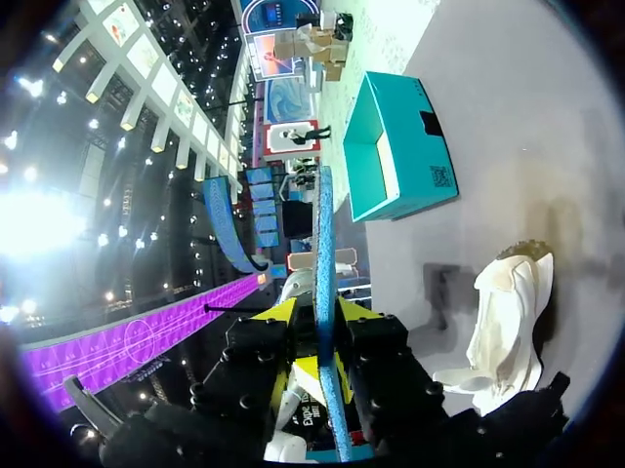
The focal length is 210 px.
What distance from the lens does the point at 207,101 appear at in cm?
661.5

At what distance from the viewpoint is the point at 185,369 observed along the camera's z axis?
488.2 cm

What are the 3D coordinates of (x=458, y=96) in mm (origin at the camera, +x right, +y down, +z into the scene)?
(265, -241, 263)

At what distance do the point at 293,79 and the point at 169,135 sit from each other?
509.9 centimetres

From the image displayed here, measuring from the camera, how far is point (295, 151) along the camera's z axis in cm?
767.6

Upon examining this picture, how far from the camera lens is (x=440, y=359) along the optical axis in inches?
14.49

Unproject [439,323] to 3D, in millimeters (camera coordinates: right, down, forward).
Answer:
(302, 243, 401)

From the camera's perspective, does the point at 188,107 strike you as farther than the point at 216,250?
No

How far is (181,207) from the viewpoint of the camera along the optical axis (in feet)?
20.20

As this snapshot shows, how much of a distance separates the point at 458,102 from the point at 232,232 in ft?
26.86

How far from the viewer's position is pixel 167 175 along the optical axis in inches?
213.58

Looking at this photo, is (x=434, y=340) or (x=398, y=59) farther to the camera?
(x=398, y=59)

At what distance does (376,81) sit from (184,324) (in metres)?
8.15

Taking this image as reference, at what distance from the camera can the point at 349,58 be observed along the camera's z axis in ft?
9.91

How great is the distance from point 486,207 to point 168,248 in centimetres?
743.4

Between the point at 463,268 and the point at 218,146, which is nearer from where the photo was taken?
the point at 463,268

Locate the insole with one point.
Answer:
(324, 253)

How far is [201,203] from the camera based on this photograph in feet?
23.73
